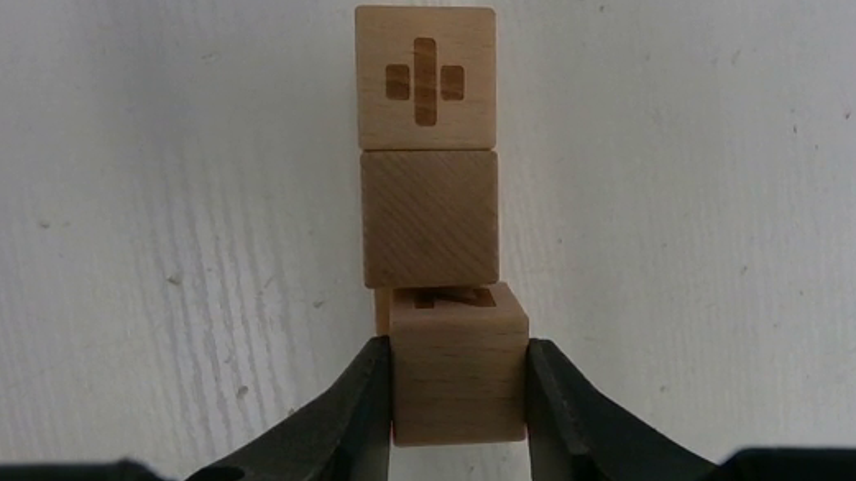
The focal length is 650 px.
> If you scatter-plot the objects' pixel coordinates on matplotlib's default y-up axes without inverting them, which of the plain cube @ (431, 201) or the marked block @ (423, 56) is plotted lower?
the marked block
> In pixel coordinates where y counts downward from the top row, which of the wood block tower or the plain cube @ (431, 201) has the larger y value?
the wood block tower
